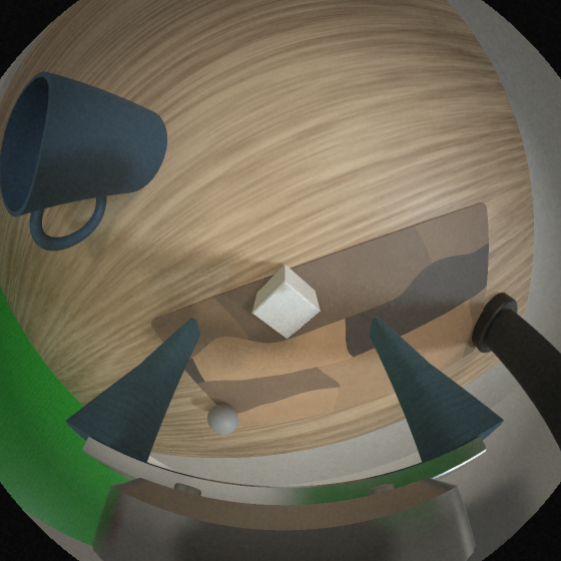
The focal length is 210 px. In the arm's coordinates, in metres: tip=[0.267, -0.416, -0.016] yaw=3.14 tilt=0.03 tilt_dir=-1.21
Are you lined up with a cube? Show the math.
Cube: at (286, 303)
Spot straight below the gripper: (285, 287)
Offset right in the picture ≈ 0.000 m
Offset up in the picture ≈ -0.012 m
Picture right, in the arm's axes = (cos(yaw), sin(yaw)) = (cos(3.14), sin(3.14)) = (-1.000, 0.002)
Picture up, in the arm's axes = (-sin(yaw), cos(yaw)) = (-0.002, -1.000)
Move = offset right × picture right + offset up × picture up = 0.000 × (-1.000, 0.002) + (-0.012) × (-0.002, -1.000) = (0.000, 0.012) m
Target = tip + move = (0.267, -0.416) + (0.000, 0.012) = (0.267, -0.404) m
Length of the move = √(0.000² + 0.012²) = 0.012 m
Lined up (within 0.02 m)? 0.012 < 0.02, so yes
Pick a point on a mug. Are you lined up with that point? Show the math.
Mug: at (94, 162)
Spot straight below the gripper: (285, 287)
Offset right in the picture ≈ -0.103 m
Offset up in the picture ≈ 0.093 m
Picture right, in the arm's axes = (cos(yaw), sin(yaw)) = (cos(3.14), sin(3.14)) = (-1.000, 0.002)
Picture up, in the arm's axes = (-sin(yaw), cos(yaw)) = (-0.002, -1.000)
Move = offset right × picture right + offset up × picture up = -0.103 × (-1.000, 0.002) + 0.093 × (-0.002, -1.000) = (0.103, -0.093) m
Target = tip + move = (0.267, -0.416) + (0.103, -0.093) = (0.370, -0.509) m
Length of the move = √(0.103² + (-0.093)²) = 0.139 m
Lined up (within 0.02 m)? 0.139 ≥ 0.02, so no
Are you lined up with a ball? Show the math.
Ball: at (222, 419)
Spot straight below the gripper: (285, 287)
Offset right in the picture ≈ -0.078 m
Offset up in the picture ≈ -0.185 m
Picture right, in the arm's axes = (cos(yaw), sin(yaw)) = (cos(3.14), sin(3.14)) = (-1.000, 0.002)
Picture up, in the arm's axes = (-sin(yaw), cos(yaw)) = (-0.002, -1.000)
Move = offset right × picture right + offset up × picture up = -0.078 × (-1.000, 0.002) + (-0.185) × (-0.002, -1.000) = (0.078, 0.185) m
Target = tip + move = (0.267, -0.416) + (0.078, 0.185) = (0.345, -0.231) m
Length of the move = √(0.078² + 0.185²) = 0.201 m
Lined up (within 0.02 m)? 0.201 ≥ 0.02, so no
